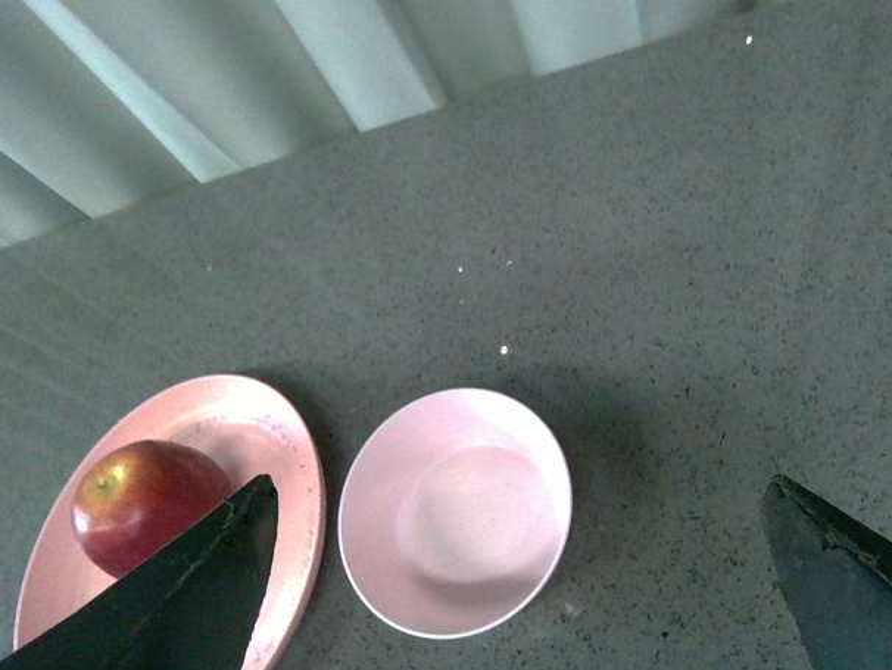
Going sideways, which direction moves the gripper away from the bowl near (x=458, y=510): right or left?
Right.
Looking at this image, is the bowl near (x=458, y=510) placed to the right or the left of the apple?
Right.
